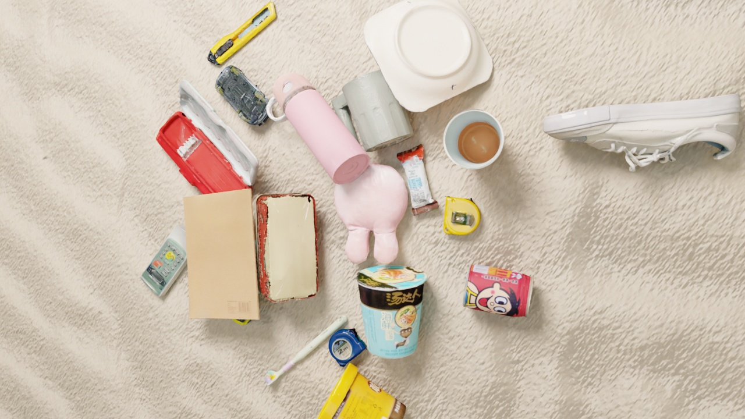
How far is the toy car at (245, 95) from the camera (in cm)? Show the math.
Opposite edges: (220, 72), (267, 120)
Physical size ≈ 11.3 cm
Size in the image = √((267 - 220)² + (120 - 72)²) = 67 px
Focal length ≈ 530 px
Depth = focal length · physical size / size in the image = 530 · 11.3 / 67 = 89.4 cm
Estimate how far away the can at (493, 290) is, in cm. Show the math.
Opposite edges: (466, 285), (531, 297)
Physical size ≈ 9.7 cm
Size in the image = √((531 - 466)² + (297 - 285)²) = 66 px
Depth = focal length · physical size / size in the image = 530 · 9.7 / 66 = 77.9 cm
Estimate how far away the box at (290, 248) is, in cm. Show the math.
Opposite edges: (285, 193), (288, 300)
Physical size ≈ 17.0 cm
Size in the image = √((288 - 285)² + (300 - 193)²) = 107 px
Depth = focal length · physical size / size in the image = 530 · 17.0 / 107 = 84.2 cm
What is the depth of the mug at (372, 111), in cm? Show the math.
Opposite edges: (351, 80), (393, 144)
Physical size ≈ 11.8 cm
Size in the image = √((393 - 351)² + (144 - 80)²) = 77 px
Depth = focal length · physical size / size in the image = 530 · 11.8 / 77 = 81.2 cm
